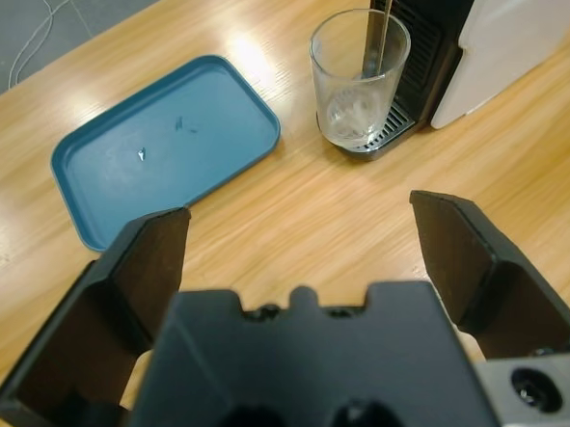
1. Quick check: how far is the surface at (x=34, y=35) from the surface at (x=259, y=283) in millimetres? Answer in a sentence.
The straight-line distance between the surface at (x=34, y=35) and the surface at (x=259, y=283) is 2369mm.
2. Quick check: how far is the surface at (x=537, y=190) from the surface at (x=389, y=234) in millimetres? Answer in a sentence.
The straight-line distance between the surface at (x=537, y=190) and the surface at (x=389, y=234) is 147mm.
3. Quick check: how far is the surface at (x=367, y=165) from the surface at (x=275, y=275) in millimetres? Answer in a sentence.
The straight-line distance between the surface at (x=367, y=165) and the surface at (x=275, y=275) is 146mm.
